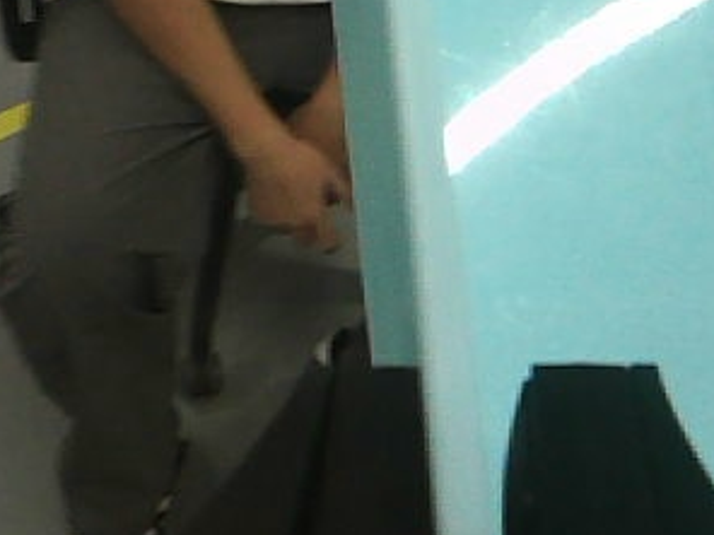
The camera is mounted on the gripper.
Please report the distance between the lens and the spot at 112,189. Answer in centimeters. ~113.0 cm.
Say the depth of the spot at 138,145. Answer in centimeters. ~114.6 cm.
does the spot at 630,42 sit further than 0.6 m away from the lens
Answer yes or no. No.
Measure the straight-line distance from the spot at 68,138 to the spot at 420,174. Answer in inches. ~41.7 in.
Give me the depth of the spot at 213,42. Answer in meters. ~1.079 m.
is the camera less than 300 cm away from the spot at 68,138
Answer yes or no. Yes.
